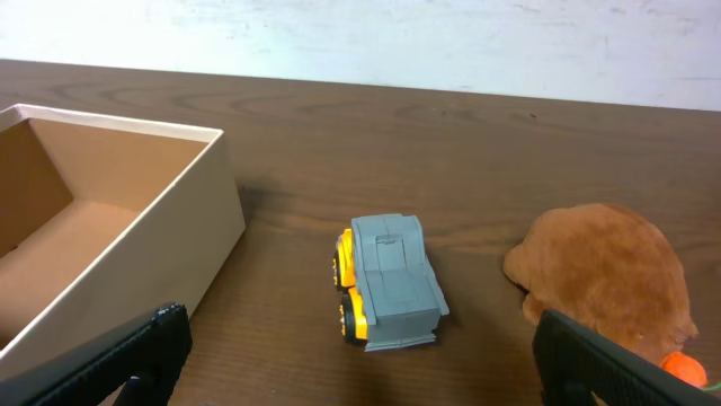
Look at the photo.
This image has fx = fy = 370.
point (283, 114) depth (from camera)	51.3 centimetres
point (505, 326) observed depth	26.8 centimetres
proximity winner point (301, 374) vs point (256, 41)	point (301, 374)
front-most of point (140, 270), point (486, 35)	point (140, 270)
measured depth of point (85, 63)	63.5 centimetres
